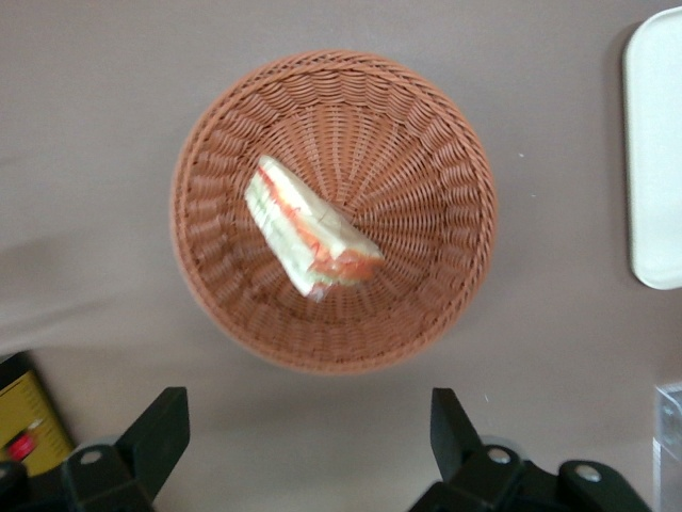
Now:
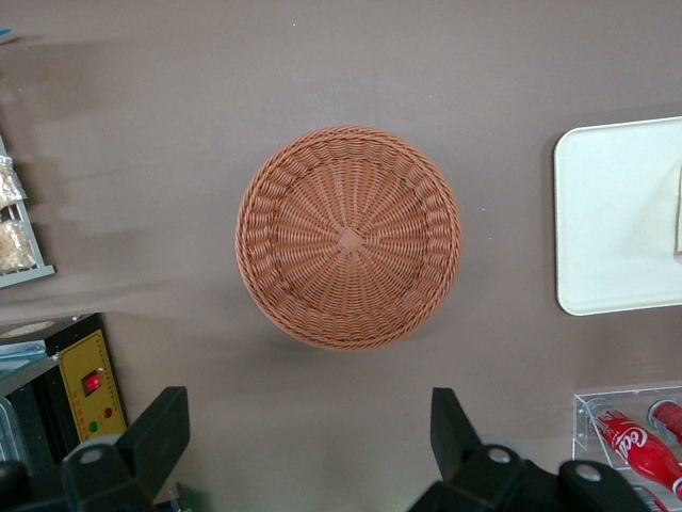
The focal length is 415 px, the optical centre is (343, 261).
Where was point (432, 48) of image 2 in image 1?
out of view
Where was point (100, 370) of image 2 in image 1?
[34, 427]
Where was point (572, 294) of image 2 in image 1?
[653, 261]
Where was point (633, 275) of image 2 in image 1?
out of view
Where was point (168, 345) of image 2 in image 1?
[122, 380]
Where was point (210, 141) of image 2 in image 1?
[122, 103]
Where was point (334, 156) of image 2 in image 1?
[298, 102]
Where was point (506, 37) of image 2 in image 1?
out of view
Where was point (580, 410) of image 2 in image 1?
[666, 409]
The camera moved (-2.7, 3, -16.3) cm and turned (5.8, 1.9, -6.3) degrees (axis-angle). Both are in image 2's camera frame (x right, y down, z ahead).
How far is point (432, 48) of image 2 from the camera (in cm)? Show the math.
Same point in image 1: out of view, so can't triangulate
Estimated depth ≈ 54.5 cm
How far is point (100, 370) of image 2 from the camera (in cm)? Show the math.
Same point in image 1: (34, 427)
Lens distortion: small
Without the rotation = (34, 427) rotated by (-5.8, -1.9, 6.3) degrees = (-22, 444)
Disparity in x = -22 - 100 = -122 px
Pixels from centre = -22 - 343 = -365 px
Depth = (focal length * move right - pixels from centre * move ahead) / disparity = (415 * (-2.7) - (-365) * (-16.3)) / (-122) = (-1120.5 - 5949.5) / (-122) = -7070 / (-122) = 58.0 cm
